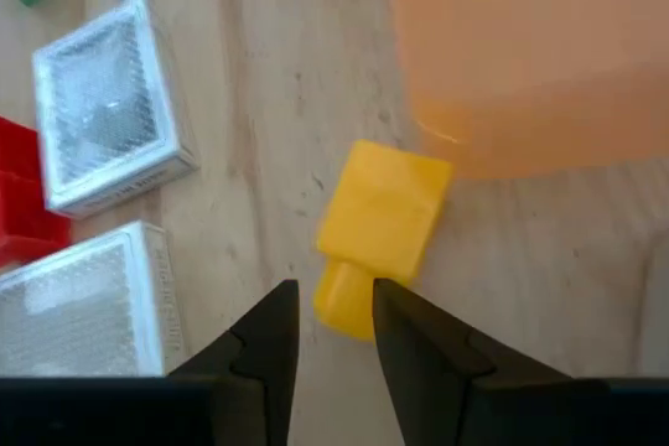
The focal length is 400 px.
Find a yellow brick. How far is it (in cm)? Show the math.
Pixel: (379, 232)
Endpoints: (337, 331), (407, 152)
Span in the image = √((407 − 337)² + (331 − 152)²) = 192 px
Real span ≈ 5.8 cm
Depth = focal length × real span / span in the image = 400 × 5.8 / 192 = 12.1 cm
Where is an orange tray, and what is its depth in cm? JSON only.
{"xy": [542, 74], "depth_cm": 14.4}
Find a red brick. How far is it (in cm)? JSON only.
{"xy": [4, 192], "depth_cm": 16.6}
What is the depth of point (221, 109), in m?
0.182
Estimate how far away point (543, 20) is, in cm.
14.9
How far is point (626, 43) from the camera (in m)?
0.138
